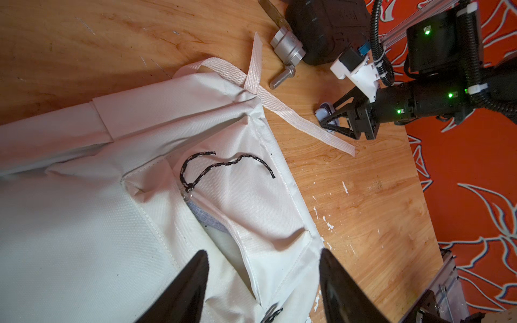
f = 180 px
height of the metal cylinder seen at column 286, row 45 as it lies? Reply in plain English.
I'd say 4.5 cm.
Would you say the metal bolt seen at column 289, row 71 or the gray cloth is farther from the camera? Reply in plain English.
It would be the metal bolt.
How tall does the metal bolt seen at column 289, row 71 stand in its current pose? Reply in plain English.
It's 1.9 cm tall.
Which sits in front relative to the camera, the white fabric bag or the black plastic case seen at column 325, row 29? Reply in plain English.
The white fabric bag sits closer.
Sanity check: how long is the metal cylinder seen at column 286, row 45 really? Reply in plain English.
I'd guess 6.4 cm.
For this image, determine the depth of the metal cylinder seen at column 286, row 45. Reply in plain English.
I'd say 33.8 cm.
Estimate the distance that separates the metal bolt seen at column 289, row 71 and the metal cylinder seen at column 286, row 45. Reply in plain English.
Approximately 4.3 cm.
